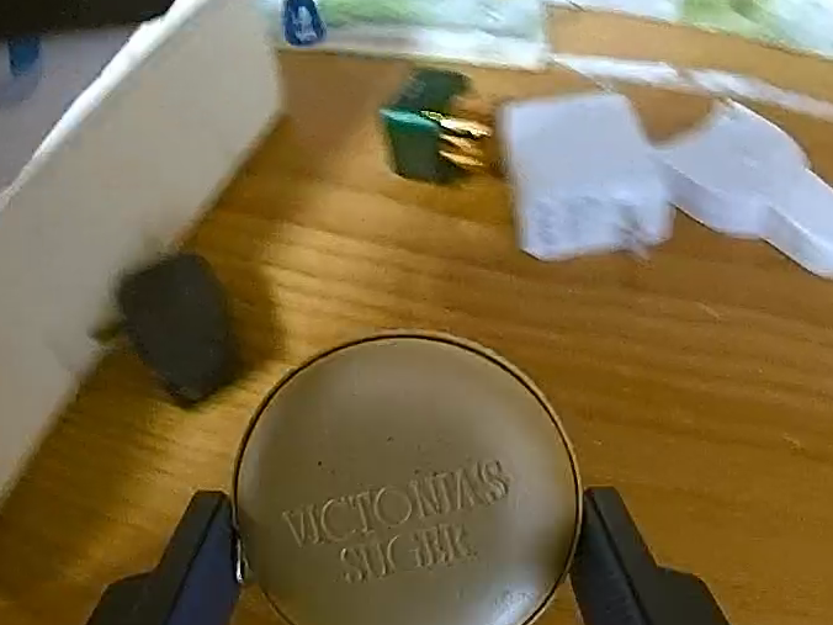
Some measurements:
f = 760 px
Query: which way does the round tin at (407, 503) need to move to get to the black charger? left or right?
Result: Left
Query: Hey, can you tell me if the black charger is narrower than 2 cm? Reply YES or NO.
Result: NO
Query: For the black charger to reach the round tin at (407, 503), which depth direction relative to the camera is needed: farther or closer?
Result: Closer
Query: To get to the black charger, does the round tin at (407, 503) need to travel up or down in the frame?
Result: Up
